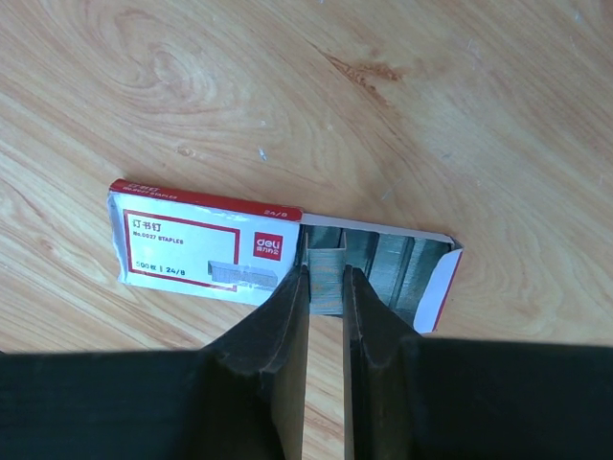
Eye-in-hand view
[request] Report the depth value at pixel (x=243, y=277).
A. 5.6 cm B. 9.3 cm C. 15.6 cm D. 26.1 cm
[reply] C.
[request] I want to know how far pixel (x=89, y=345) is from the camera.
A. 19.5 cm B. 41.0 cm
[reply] A.
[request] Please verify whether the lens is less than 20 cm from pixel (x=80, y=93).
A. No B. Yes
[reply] B.
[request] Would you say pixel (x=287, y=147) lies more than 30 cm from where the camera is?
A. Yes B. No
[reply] B.
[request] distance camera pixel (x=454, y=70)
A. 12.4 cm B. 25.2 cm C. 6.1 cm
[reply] A.
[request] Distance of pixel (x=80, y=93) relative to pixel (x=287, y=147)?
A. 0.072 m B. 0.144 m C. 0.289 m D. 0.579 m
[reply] A.
